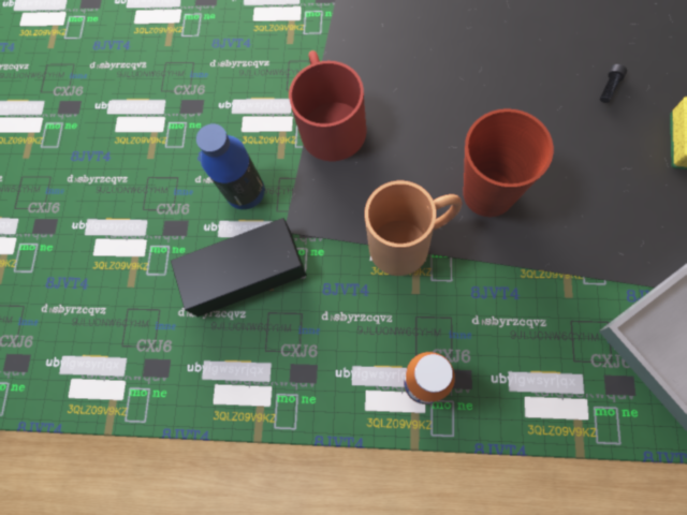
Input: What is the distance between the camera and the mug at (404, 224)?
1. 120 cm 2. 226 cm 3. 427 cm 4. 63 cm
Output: 4
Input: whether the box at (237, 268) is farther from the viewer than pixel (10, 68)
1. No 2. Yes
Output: 1
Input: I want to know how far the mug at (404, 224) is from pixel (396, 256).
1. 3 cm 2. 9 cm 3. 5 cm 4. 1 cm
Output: 2
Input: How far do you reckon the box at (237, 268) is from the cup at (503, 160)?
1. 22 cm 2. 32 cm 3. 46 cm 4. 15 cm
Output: 2
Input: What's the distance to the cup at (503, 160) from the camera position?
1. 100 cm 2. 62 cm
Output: 2
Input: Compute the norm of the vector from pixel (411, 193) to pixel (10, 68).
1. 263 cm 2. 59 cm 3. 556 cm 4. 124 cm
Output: 2
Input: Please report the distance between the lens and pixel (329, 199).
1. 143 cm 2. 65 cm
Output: 2
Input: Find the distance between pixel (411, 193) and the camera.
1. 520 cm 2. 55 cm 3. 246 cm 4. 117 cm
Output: 2
